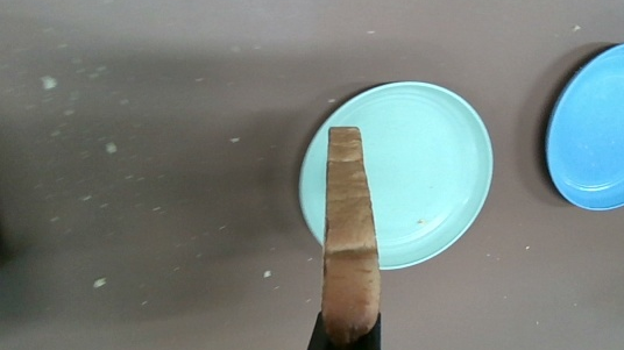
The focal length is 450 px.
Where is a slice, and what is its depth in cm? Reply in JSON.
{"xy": [351, 237], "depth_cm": 14.6}
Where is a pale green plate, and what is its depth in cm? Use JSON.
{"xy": [402, 175], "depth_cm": 46.4}
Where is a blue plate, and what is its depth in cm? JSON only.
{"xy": [619, 126], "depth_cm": 52.4}
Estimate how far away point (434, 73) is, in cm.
44.3
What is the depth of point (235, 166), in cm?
41.6
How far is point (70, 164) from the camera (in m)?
0.37
